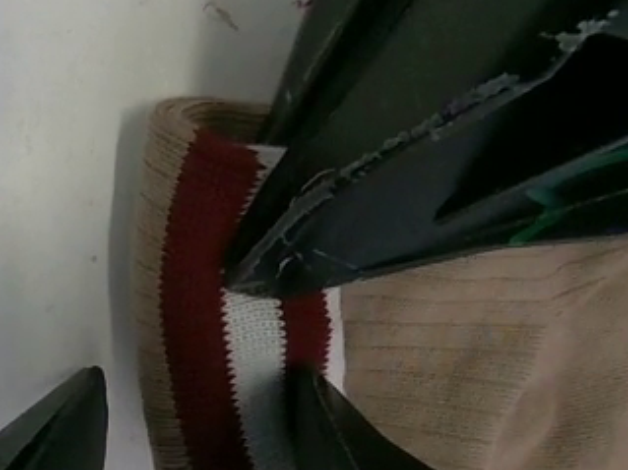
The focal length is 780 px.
If I'm looking through this camera, how far away is the spot at column 502, row 26? (Unit: centimetres) Just the number.
7.9
Depth to the spot at column 386, row 211, please. (Unit: centimetres) Just the number.
11.6
Is the spot at column 504, row 408 located more distant from the camera compared to the spot at column 217, row 207?
Yep
Of the spot at column 310, row 223 and the spot at column 516, row 77, which is a longer way from the camera?
spot at column 310, row 223
distance from camera to the spot at column 211, row 242? (Unit: centimetres) Just the number.
12.8
Measure how far the spot at column 386, row 211 and the spot at column 310, row 223 are from each other. (Unit: centimetres) Just the number.
1.1
